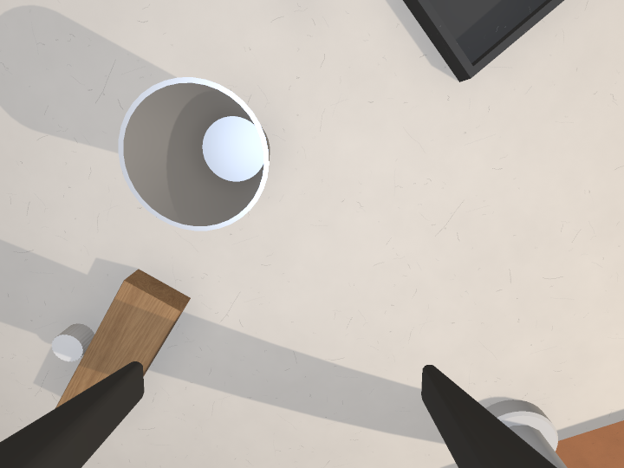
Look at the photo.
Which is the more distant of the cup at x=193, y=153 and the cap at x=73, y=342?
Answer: the cap
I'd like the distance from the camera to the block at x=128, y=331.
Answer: 343 millimeters
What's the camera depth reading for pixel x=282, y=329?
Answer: 375 millimeters
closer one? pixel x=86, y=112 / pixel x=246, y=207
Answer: pixel x=246, y=207
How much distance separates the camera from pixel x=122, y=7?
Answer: 294 millimeters
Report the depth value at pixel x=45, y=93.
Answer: 313 millimeters
